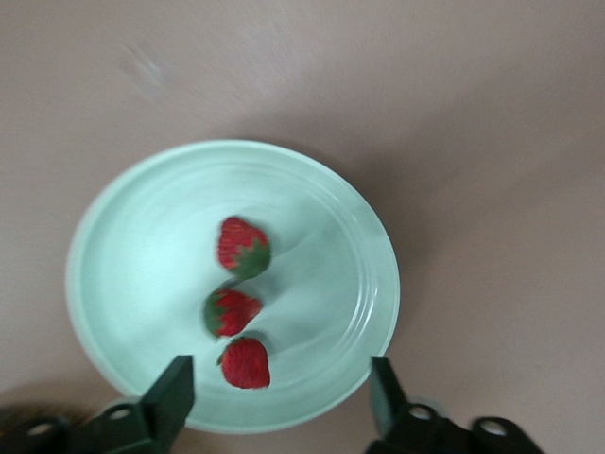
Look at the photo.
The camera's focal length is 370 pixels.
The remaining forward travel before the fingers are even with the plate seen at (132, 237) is 6.6 cm.
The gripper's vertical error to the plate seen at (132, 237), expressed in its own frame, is 5.2 cm up.
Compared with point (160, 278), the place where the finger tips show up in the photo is lower.
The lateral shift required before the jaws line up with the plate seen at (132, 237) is 9.7 cm left.
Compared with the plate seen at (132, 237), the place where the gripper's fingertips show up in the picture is lower.
